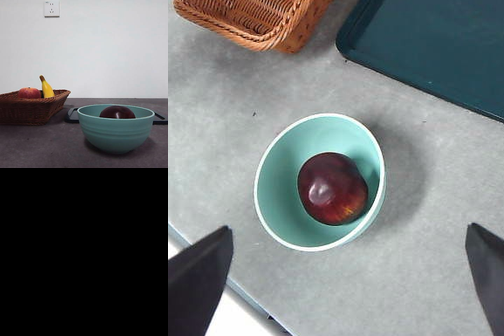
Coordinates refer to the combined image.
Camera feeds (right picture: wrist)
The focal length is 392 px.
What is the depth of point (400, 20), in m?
0.425
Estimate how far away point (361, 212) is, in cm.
34.6
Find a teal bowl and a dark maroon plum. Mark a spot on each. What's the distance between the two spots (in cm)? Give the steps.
Teal bowl: pixel (274, 197), depth: about 35.6 cm
Dark maroon plum: pixel (332, 187), depth: about 32.4 cm
Gap in the image plane: about 5.6 cm
Depth gap = 35.6 - 32.4 = 3.2 cm
Distance = sqrt(gap in the image plane^2 + depth gap^2) = sqrt(5.6^2 + 3.2^2) = 6.4 cm
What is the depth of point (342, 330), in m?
0.334
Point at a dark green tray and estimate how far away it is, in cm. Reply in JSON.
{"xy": [482, 31], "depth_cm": 38.4}
